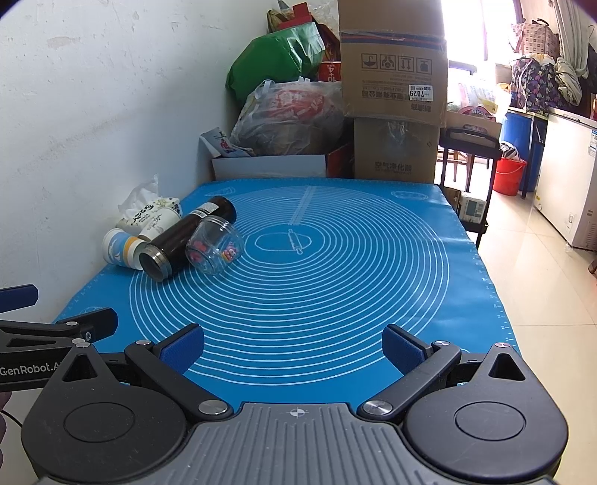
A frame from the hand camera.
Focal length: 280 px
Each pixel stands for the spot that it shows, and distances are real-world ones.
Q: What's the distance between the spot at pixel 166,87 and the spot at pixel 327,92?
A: approx. 0.462 m
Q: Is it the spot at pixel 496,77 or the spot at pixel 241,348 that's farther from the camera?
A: the spot at pixel 496,77
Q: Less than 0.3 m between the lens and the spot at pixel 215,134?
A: no
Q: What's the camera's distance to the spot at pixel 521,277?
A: approx. 0.976 m
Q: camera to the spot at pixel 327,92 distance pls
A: approx. 0.721 m
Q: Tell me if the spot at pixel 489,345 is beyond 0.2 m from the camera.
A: yes
